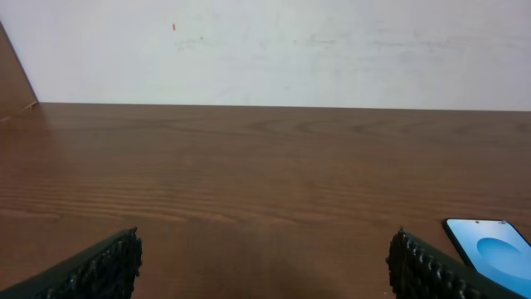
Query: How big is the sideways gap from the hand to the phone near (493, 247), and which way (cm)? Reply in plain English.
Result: Centering the tool tip on the phone near (493, 247) calls for a sideways translation of 24 centimetres right.
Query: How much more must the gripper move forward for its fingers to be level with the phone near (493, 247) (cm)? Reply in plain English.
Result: The forward offset of the phone near (493, 247) from the gripper's fingertips along the gripper's pointing direction is 14 centimetres.
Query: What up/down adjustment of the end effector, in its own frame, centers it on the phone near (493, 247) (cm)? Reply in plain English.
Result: The gripper's vertical error to the phone near (493, 247), expressed in its own frame, is 15 centimetres down.
